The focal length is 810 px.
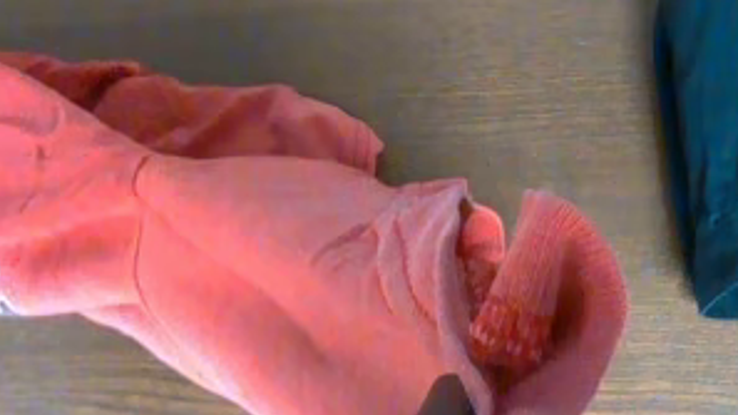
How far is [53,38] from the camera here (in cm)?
61.6

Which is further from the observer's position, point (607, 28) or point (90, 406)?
point (90, 406)

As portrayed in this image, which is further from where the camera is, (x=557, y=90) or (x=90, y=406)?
(x=90, y=406)

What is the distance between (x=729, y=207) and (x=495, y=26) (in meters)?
0.198

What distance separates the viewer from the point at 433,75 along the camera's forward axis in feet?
1.705

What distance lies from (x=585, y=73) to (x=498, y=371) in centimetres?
42.4

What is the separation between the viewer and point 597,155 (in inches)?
18.84

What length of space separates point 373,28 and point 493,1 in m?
0.082

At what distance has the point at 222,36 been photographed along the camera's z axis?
1.877 feet

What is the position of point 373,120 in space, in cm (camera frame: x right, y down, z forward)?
(0.5, -5.7, 52.8)

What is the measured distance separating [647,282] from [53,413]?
388mm

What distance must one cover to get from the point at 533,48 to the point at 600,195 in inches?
4.09

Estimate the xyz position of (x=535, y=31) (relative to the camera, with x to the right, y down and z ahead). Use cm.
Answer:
(10.7, -11.3, 50.2)

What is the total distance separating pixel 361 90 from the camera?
0.533m

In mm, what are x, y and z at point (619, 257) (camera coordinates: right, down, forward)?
(149, 30, 467)

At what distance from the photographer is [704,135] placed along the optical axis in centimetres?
40.0

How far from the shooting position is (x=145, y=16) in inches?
23.38

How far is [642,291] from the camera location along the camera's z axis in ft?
1.508

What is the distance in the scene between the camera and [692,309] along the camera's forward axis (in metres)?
0.449
